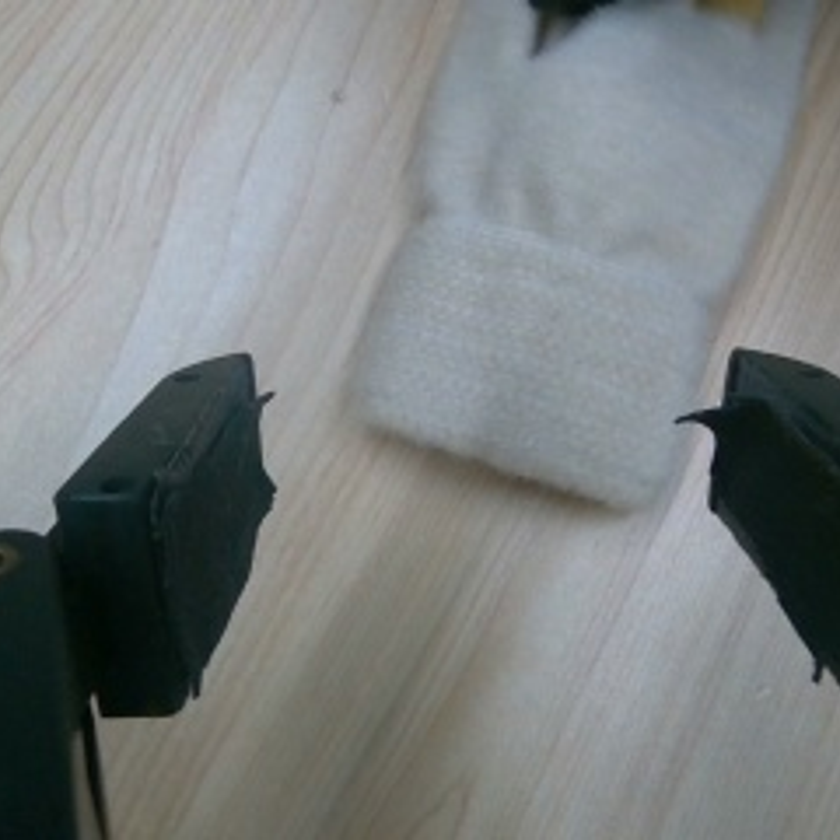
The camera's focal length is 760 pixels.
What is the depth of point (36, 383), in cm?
17.5
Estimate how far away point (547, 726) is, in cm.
16.3
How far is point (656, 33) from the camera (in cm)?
19.0
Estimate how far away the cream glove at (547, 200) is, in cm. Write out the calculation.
Actual span ~ 8.2 cm
Opposite edges: (421, 160), (741, 263)
Apparent span = sqrt((741 - 421)**2 + (263 - 160)**2) = 336 px
Depth = focal length * actual span / apparent span = 760 * 8.2 / 336 = 18.5 cm
